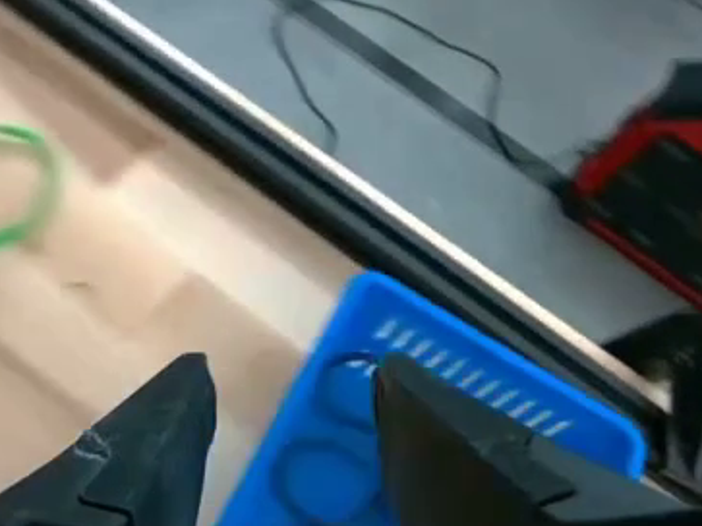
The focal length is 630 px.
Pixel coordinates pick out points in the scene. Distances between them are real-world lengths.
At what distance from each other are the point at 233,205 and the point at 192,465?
0.705 feet

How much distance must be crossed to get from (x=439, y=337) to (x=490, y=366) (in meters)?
0.020

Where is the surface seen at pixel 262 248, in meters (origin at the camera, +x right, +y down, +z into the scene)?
(-0.040, -0.007, 0.282)

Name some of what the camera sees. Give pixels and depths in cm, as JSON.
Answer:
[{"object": "blue basket", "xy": [323, 441], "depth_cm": 24.7}]

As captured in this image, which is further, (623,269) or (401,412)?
(623,269)

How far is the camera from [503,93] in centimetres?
171.4

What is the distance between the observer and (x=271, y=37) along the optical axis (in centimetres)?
155.2

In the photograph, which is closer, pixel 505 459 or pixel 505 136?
pixel 505 459

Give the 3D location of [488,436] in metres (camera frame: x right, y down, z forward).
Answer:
(0.016, 0.021, 0.078)

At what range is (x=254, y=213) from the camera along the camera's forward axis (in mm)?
289

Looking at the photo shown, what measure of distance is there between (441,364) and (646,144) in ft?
4.056

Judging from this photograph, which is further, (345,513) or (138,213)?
(138,213)

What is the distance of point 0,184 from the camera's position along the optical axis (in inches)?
9.95

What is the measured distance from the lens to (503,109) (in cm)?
168.5

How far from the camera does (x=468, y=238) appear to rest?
1.439 m

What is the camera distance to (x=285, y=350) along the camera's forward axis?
26.3cm

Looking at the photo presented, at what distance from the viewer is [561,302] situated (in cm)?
143.8

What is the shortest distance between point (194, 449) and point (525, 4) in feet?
6.790
